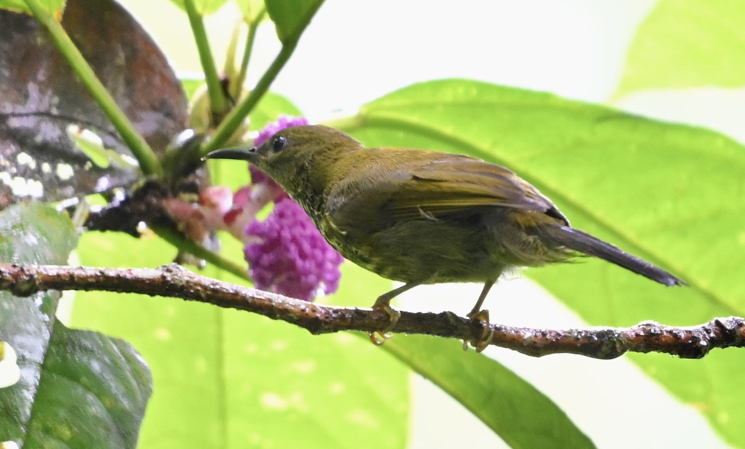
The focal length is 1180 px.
### How far is point column 347, row 367 beyond point column 681, row 341 as seen from the camera?
0.149 metres

### the depth at the bird at column 425, row 211?
0.323 metres

### What is the distance between the camera and point column 457, row 370?
0.323 metres

### depth from camera for point column 691, row 192
0.366 metres

### What is the true 3D distance from point column 681, row 341 to the bird at column 425, row 211?
0.092 metres

### Please compute the straight-line distance between point column 347, row 367 and point column 691, row 192.
0.127 metres

